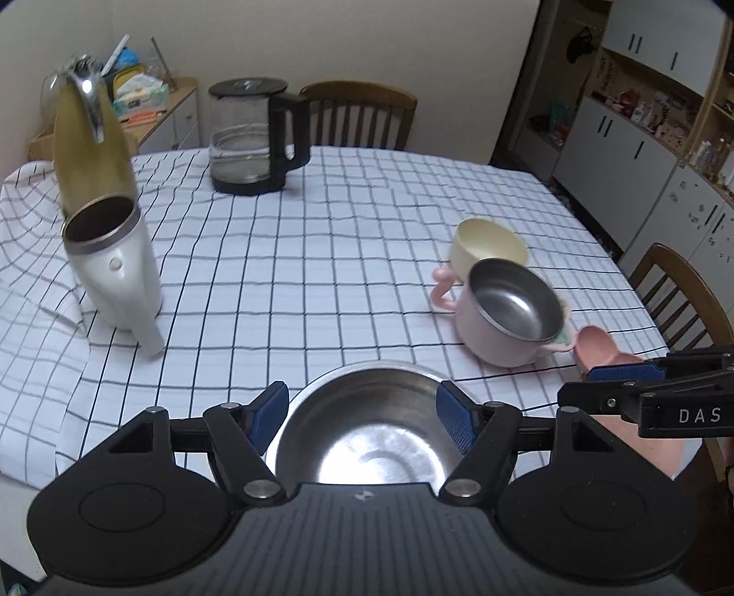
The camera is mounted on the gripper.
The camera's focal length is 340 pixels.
If I'm looking through this camera, how far away is the white steel-rimmed jug seen at (113,271), in inches?
=> 9.6 in.
Where along the depth axis is the cream bowl seen at (489,241), counting from the camera, in inches?
=> 19.7 in.
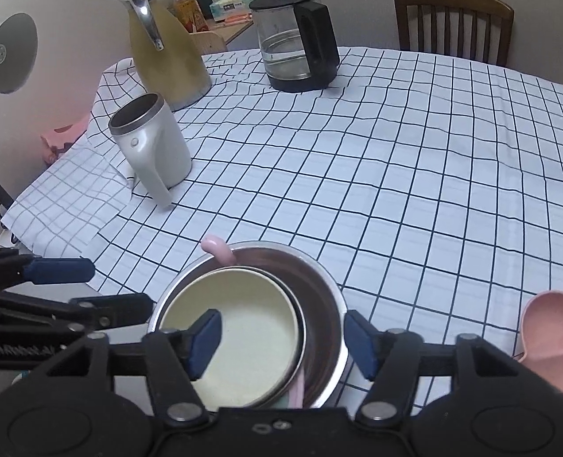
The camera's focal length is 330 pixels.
If I'm looking through this camera, how far away is the pink eared plate seen at (556,337), in inches?
=> 7.9 in.
Where along the depth axis is the gold jug seen at (166,53), counting from the camera, in inches?
=> 22.4 in.
